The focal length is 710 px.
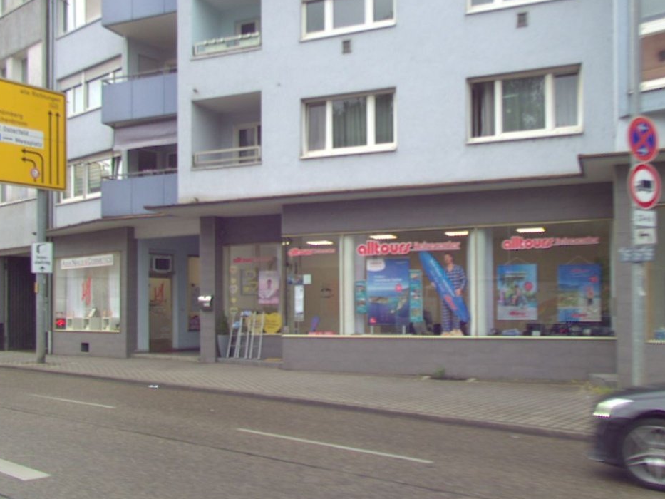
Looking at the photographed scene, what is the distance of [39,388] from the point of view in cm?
1448

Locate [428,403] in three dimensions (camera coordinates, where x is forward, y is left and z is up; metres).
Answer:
(11.42, -1.55, -2.44)

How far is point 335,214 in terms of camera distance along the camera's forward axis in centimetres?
1650

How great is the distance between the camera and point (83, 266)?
22.4 m

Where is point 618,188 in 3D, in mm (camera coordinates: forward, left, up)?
(13629, -5398, 1104)

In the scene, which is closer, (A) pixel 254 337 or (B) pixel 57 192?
(A) pixel 254 337

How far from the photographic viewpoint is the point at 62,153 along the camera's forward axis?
841 inches

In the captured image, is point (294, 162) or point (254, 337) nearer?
point (294, 162)

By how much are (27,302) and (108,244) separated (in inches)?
299

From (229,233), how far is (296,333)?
322 cm

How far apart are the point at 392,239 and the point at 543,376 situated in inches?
255

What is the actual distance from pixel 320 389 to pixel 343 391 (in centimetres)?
61

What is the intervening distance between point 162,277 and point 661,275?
48.6 ft

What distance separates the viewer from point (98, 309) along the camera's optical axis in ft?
74.2

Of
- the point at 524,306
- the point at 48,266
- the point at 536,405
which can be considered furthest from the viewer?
the point at 48,266

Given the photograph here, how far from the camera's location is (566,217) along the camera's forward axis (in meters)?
14.6

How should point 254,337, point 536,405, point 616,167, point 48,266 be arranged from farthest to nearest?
point 48,266
point 254,337
point 616,167
point 536,405

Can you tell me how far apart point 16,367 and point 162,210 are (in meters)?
6.54

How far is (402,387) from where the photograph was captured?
44.7 ft

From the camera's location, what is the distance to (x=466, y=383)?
14.1 meters

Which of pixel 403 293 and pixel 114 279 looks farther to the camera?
pixel 114 279

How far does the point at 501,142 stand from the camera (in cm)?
1523

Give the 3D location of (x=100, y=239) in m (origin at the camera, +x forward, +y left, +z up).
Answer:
(21.95, 7.17, 0.27)
